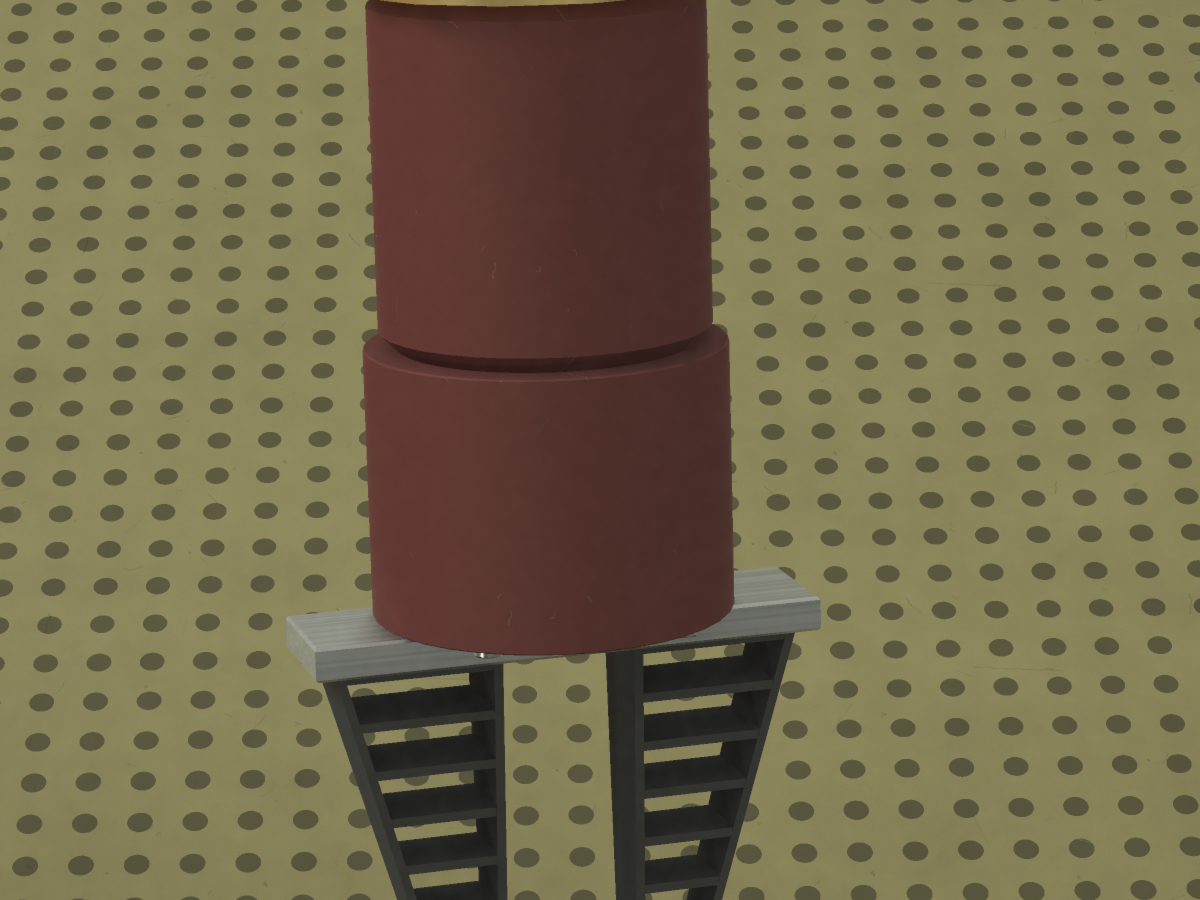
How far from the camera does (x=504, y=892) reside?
717 mm

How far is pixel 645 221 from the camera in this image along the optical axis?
0.68 metres

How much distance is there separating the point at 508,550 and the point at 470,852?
0.06 m

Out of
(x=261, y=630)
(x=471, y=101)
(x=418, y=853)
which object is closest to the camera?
(x=471, y=101)

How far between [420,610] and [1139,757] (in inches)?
63.94

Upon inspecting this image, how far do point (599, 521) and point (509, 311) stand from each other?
3.7 centimetres

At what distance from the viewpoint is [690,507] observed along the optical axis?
27.23 inches

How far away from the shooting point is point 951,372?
250.2 cm

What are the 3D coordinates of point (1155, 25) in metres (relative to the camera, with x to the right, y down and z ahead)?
(0.363, -0.278, 2.743)

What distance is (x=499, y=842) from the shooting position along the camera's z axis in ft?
2.35

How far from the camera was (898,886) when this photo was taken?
2.21m

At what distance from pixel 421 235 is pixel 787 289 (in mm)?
1881

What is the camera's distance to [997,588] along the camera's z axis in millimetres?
2372

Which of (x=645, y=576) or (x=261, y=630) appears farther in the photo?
(x=261, y=630)

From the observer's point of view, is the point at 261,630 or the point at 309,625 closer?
the point at 309,625

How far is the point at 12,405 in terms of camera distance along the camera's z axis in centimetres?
248.1

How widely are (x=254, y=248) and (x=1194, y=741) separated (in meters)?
0.68

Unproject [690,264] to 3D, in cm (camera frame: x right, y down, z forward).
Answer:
(1.5, -3.0, 68.8)

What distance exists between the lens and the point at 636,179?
67.6 centimetres

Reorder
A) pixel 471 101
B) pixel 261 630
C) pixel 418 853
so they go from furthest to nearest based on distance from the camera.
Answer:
pixel 261 630, pixel 418 853, pixel 471 101

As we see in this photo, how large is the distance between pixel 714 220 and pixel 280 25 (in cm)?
34.2

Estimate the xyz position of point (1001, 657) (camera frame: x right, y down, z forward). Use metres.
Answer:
(0.223, 0.115, 2.333)
